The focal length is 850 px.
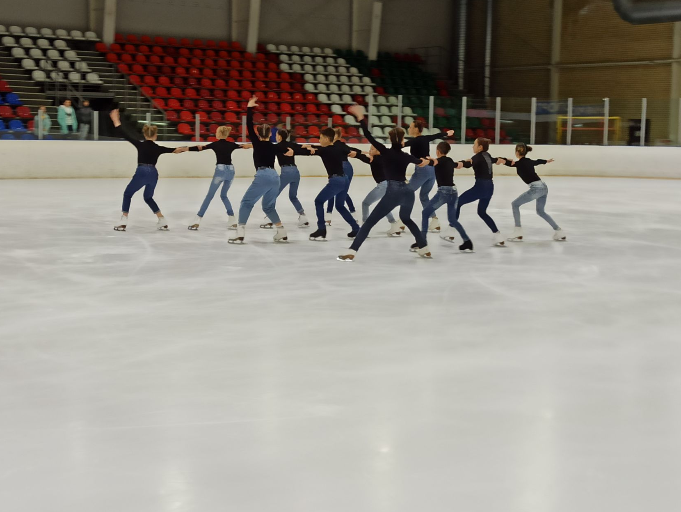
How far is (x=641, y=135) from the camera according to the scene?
24246 mm

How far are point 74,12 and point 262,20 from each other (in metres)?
6.46

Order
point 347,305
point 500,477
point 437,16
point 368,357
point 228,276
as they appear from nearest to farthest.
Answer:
point 500,477, point 368,357, point 347,305, point 228,276, point 437,16

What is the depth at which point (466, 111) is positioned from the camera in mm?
24105

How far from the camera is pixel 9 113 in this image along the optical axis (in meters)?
20.2

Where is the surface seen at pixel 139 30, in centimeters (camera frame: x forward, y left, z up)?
(2654, 633, 709)

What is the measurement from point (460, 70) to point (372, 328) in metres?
27.6

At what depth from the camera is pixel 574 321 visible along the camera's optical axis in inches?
236

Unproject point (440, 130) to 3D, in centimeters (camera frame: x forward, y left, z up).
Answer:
(2283, -270, 337)

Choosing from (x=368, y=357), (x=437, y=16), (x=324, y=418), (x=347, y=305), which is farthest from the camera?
(x=437, y=16)

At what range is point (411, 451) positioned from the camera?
136 inches

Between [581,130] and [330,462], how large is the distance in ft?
75.3

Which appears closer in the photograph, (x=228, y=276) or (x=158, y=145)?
(x=228, y=276)

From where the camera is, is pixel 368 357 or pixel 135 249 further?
pixel 135 249

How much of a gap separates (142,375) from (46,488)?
1.44 meters

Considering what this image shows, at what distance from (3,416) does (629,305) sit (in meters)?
4.72

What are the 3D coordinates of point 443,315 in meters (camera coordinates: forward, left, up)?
(6.12, -0.74, -0.43)

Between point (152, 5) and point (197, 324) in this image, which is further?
point (152, 5)

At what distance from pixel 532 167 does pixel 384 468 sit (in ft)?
24.5

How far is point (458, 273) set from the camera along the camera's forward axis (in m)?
8.03

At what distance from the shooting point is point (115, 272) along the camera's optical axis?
7698 millimetres

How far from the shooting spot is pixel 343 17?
30.6 meters

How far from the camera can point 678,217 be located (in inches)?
532
